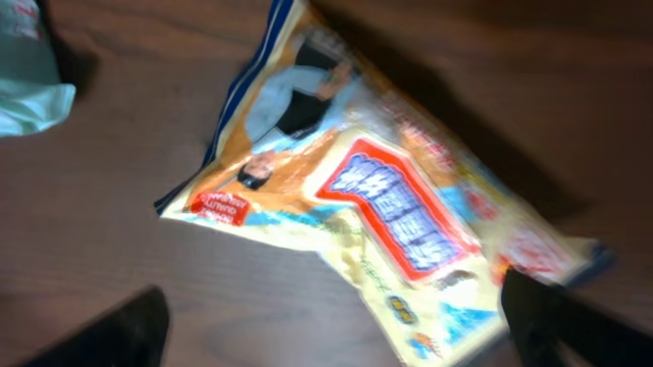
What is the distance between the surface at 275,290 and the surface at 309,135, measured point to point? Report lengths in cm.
Around 13.9 cm
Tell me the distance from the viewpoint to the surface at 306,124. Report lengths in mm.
Around 151 mm
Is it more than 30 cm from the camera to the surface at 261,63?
No
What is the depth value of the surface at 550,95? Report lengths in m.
Around 0.178 m
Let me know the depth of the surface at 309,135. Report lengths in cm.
Around 15.2 cm
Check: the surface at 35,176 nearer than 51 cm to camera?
Yes
